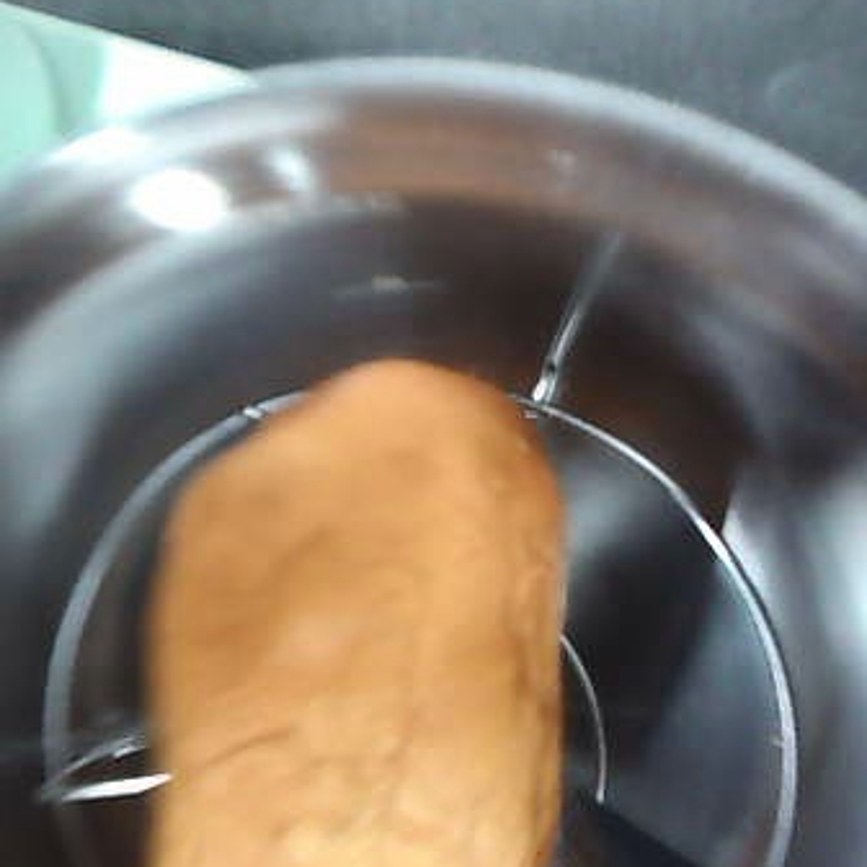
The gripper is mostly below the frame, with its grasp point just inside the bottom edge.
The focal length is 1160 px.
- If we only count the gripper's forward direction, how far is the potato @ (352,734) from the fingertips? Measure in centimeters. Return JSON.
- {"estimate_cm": 1.2}
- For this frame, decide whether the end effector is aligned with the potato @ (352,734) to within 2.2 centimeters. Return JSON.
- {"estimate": true}
